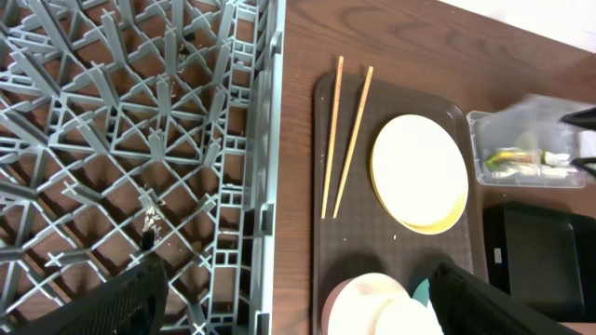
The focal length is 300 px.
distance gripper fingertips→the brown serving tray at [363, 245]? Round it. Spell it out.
Thirty-four centimetres

